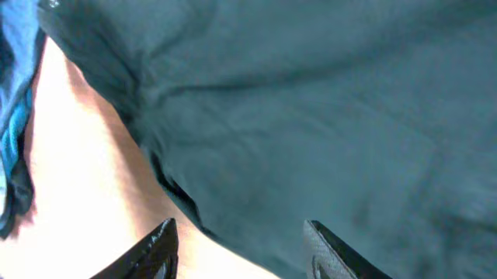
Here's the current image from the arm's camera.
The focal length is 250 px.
How far forward is the cloth located at (306, 109), measured from the fingertips along where the gripper points? 0.105 m
Where does the cloth located at (306, 109) sit, left or right, with respect to the gripper? right
To aim at the cloth located at (306, 109), must I shift up or down in what my camera sees? up
